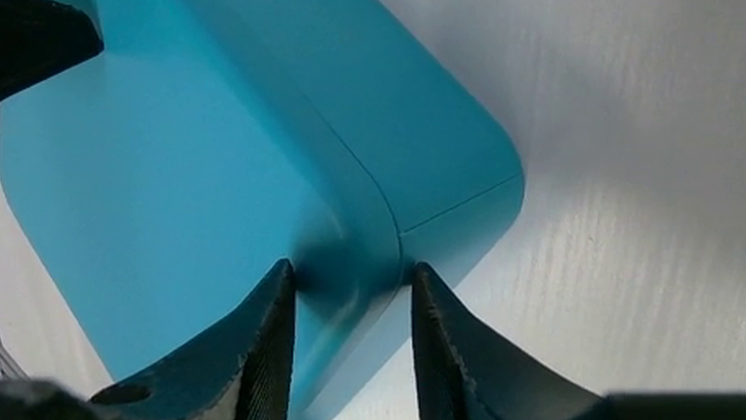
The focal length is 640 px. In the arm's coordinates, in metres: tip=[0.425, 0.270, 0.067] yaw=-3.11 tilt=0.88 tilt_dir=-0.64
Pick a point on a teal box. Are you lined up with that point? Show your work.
Teal box: pixel (258, 119)
Spot straight below the gripper: (355, 276)
Offset right in the picture ≈ -0.020 m
Offset up in the picture ≈ 0.036 m
Picture right, in the arm's axes = (cos(yaw), sin(yaw)) = (cos(-3.11), sin(-3.11)) = (-1.000, -0.032)
Picture up, in the arm's axes = (-sin(yaw), cos(yaw)) = (0.032, -1.000)
Move = offset right × picture right + offset up × picture up = -0.020 × (-1.000, -0.032) + 0.036 × (0.032, -1.000) = (0.021, -0.035) m
Goal = tip + move = (0.425, 0.270) + (0.021, -0.035) = (0.446, 0.235) m
Length of the move = √(0.021² + (-0.035)²) = 0.041 m
Lined up (within 0.02 m)? 0.041 ≥ 0.02, so no
